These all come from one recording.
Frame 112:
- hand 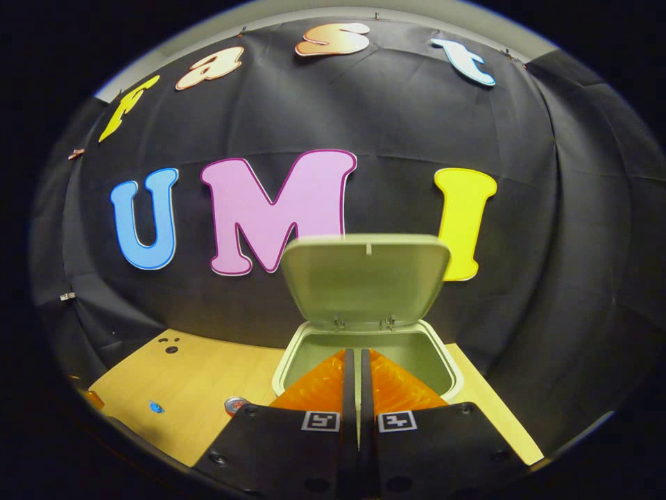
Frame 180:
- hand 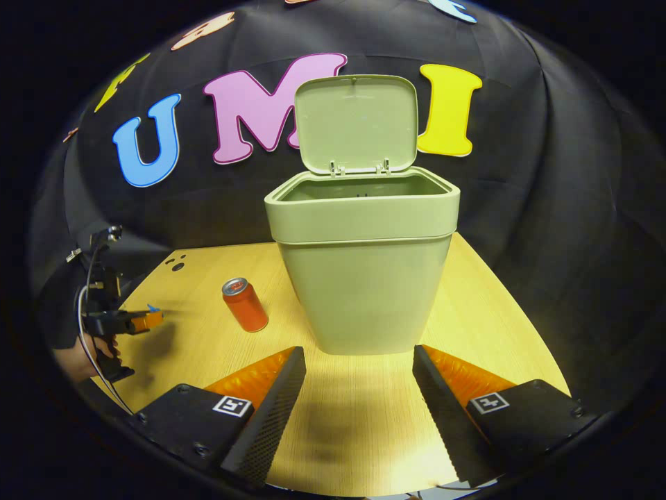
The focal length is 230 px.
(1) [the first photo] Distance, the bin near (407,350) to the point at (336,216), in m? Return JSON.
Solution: {"answer_m": 0.311}
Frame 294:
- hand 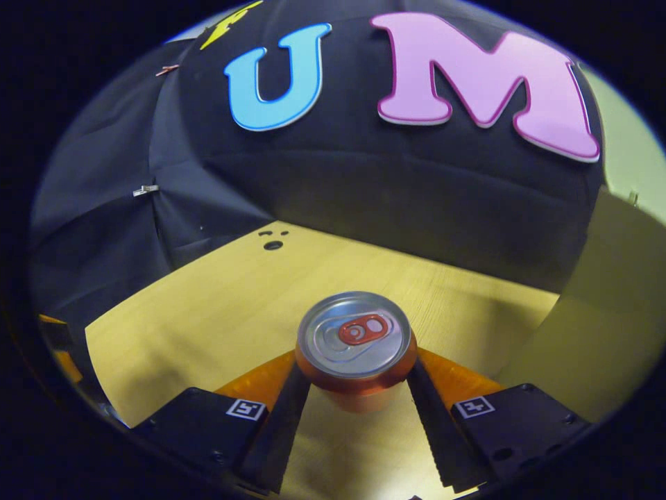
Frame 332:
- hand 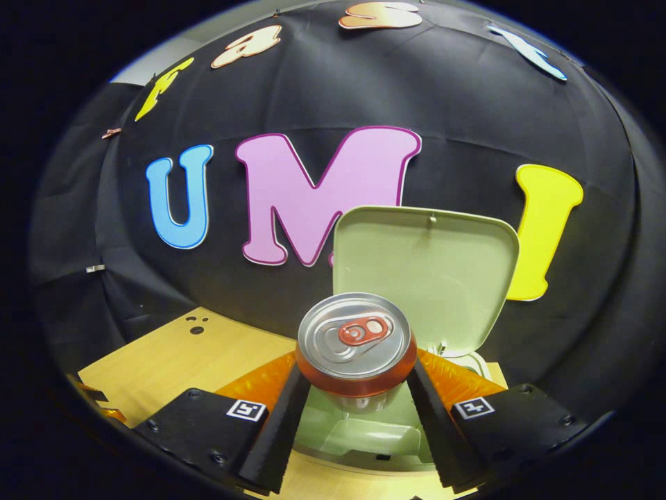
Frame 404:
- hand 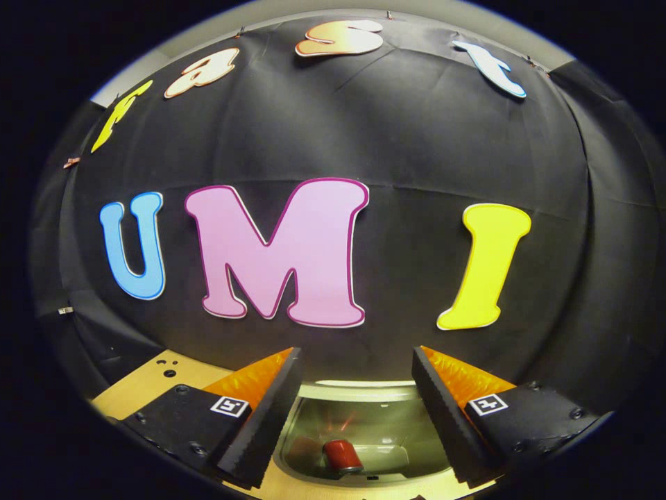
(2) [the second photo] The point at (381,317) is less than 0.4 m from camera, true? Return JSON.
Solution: {"answer": true}
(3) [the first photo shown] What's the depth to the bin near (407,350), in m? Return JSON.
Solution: {"answer_m": 0.302}
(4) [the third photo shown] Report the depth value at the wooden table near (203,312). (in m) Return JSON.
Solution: {"answer_m": 0.358}
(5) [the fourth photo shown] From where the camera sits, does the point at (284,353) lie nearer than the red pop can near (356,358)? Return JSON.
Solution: {"answer": false}
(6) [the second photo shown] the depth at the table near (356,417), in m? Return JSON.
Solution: {"answer_m": 0.223}
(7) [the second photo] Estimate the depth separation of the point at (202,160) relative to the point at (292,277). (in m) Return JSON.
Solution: {"answer_m": 0.234}
